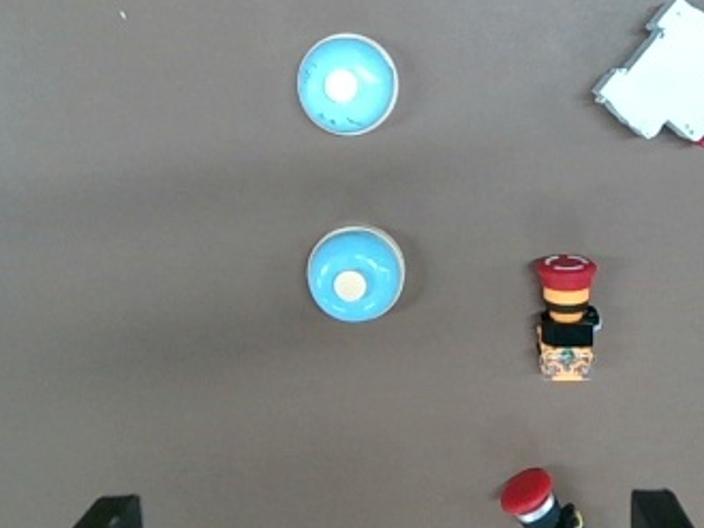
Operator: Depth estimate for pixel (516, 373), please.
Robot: 0.558 m
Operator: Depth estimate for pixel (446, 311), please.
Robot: 0.554 m
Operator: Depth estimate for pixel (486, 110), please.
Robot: 0.520 m
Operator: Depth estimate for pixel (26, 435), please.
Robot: 0.615 m
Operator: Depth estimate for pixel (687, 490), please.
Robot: 0.560 m
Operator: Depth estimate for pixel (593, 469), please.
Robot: 0.566 m
